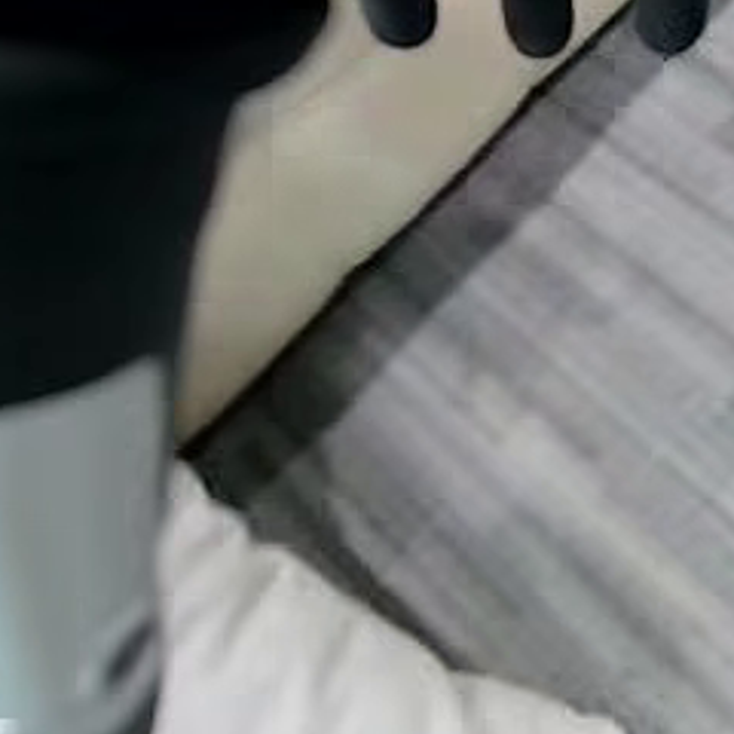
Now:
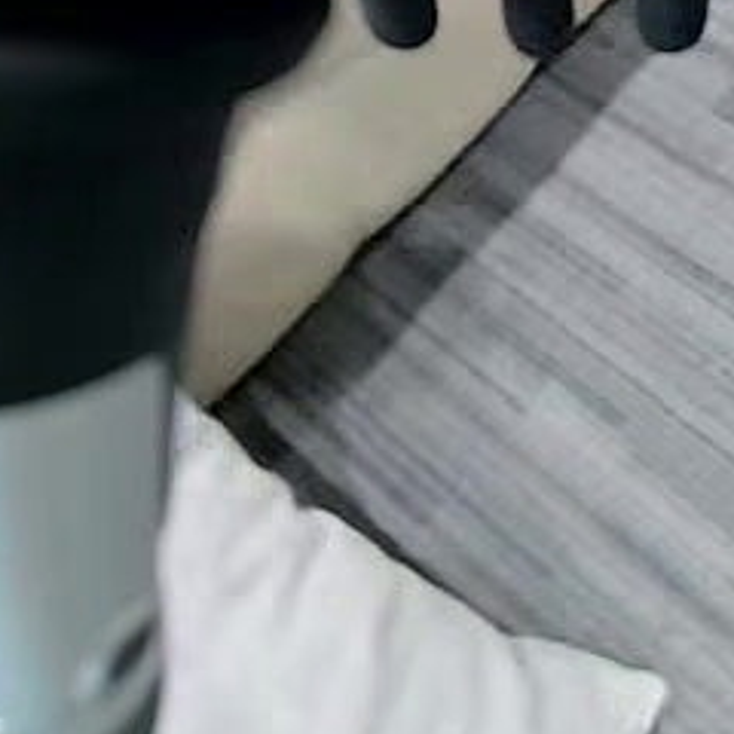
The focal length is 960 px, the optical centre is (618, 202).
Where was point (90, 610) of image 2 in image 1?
on the gripper
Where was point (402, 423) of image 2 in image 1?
[384, 450]
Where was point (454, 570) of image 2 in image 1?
[426, 602]
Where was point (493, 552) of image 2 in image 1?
[467, 583]
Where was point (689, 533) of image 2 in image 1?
[659, 574]
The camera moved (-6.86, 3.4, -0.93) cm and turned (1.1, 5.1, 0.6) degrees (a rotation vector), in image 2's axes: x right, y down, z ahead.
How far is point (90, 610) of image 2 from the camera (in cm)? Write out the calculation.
In image 1: it moves with the camera, so can't triangulate
Estimated depth: about 6.6 cm
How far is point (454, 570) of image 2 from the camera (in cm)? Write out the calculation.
In image 1: (426, 602)
Lens distortion: small
With the camera's turn undone = (426, 602) rotated by (-1.1, -5.1, -0.6) degrees = (338, 635)
Parallax in x = 338 - 454 = -116 px
Pixels from centre = 338 - 618 = -280 px
Depth = (focal length * move right - pixels from centre * move ahead) / parallax = (960 * (-6.86) - (-280) * (-0.93)) / (-116) = (-6585.6 - 260.4) / (-116) = -6846 / (-116) = 59.0 cm
